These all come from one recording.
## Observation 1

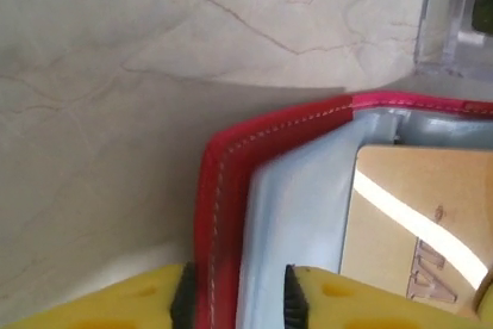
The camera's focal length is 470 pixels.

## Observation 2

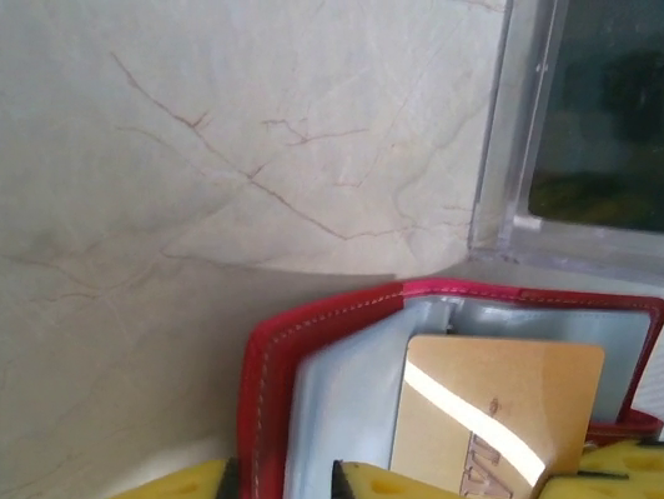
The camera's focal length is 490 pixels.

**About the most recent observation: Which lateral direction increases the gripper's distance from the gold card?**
left

